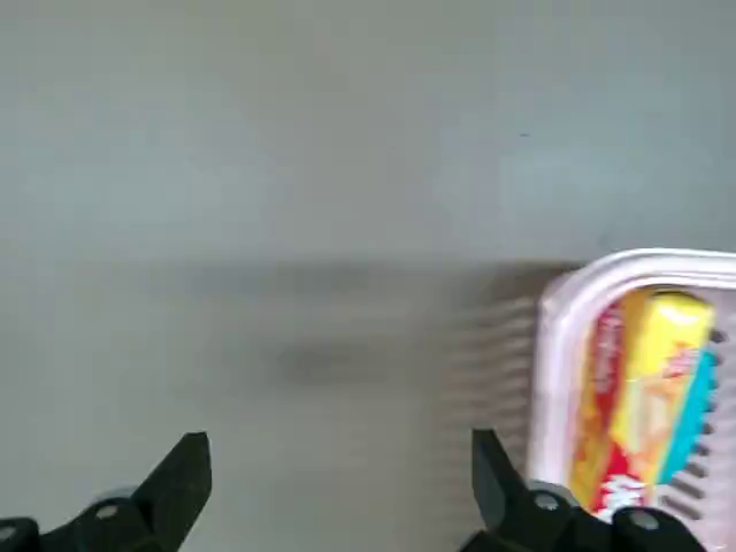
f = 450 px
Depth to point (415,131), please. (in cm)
35.8

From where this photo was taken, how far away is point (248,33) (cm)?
37.3

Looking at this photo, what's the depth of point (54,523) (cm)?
47.3

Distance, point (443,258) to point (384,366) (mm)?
106

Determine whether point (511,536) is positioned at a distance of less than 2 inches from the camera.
No.

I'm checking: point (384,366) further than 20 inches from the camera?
No.

